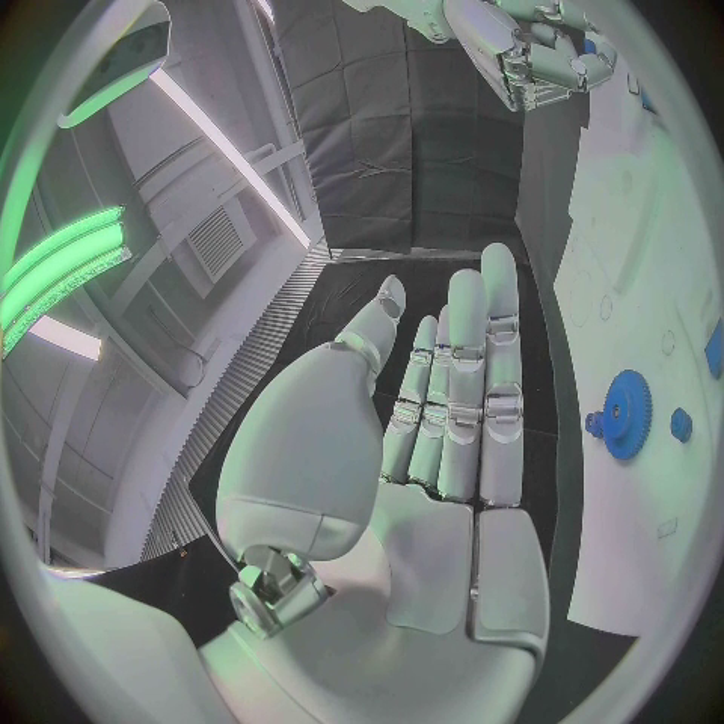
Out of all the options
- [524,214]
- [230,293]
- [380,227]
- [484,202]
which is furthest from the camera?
[230,293]

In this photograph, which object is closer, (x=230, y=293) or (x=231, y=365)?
(x=231, y=365)

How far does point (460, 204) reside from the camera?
90.1 centimetres

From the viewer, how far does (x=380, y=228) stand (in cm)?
123.7

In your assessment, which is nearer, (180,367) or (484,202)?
(484,202)

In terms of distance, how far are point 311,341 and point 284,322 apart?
0.375m

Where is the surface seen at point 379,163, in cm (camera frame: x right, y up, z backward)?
(7.7, 87.6, -91.9)

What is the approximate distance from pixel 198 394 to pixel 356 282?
4.602 ft

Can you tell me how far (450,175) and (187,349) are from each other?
7.808ft

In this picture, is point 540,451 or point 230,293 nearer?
point 540,451

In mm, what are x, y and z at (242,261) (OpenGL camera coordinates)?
(-1414, 938, -1998)

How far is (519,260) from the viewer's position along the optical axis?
0.918 meters

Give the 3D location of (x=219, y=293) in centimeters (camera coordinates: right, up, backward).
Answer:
(-157.4, 60.8, -183.8)

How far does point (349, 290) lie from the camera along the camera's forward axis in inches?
51.14

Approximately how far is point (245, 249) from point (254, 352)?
53.10 inches

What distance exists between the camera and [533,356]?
683mm

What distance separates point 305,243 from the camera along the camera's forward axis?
6.569 feet

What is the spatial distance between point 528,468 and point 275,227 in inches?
114.23

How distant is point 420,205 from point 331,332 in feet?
2.547

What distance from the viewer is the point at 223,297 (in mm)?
1871

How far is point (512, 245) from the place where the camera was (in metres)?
0.897

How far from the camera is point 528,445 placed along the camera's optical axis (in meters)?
0.559

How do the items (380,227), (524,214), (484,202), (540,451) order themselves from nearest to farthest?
(524,214), (540,451), (484,202), (380,227)
